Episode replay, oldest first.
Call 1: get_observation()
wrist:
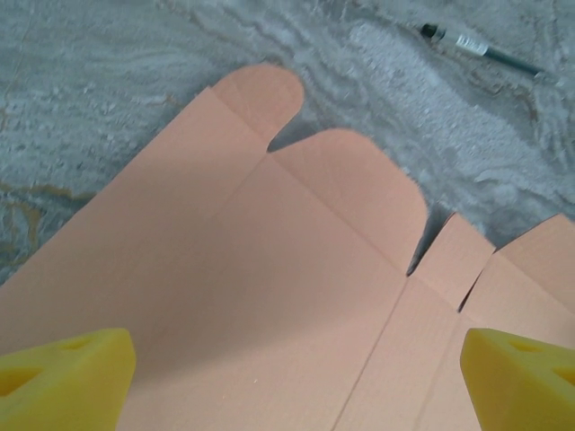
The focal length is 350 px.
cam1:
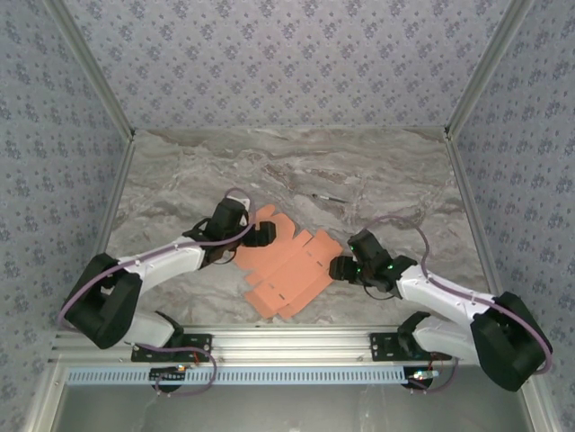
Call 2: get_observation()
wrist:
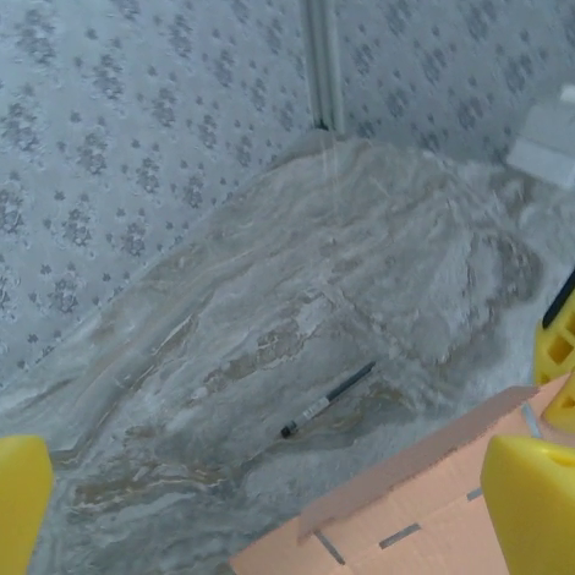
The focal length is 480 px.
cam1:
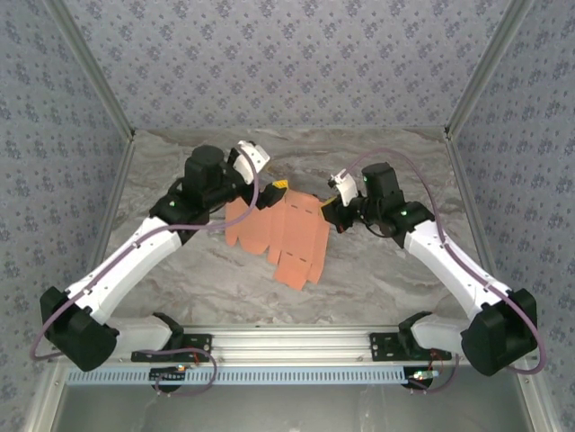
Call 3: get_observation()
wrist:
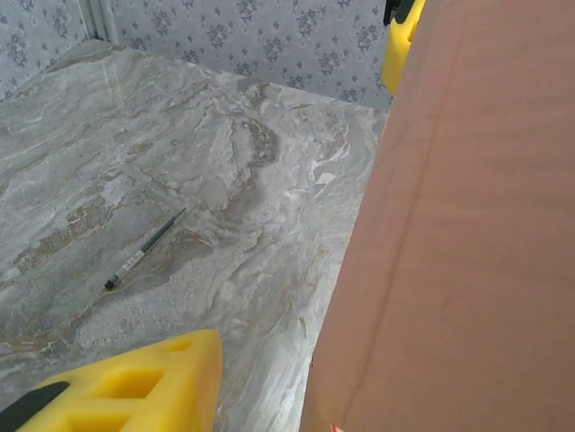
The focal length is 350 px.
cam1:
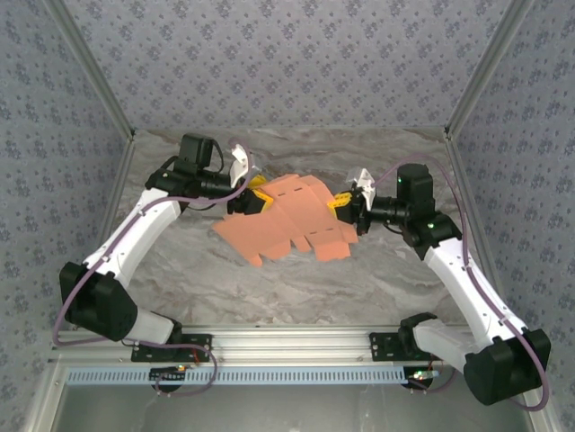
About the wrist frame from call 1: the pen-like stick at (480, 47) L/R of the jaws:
right
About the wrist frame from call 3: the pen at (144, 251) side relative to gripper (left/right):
left
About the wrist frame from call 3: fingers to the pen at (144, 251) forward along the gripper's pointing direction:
0.277 metres
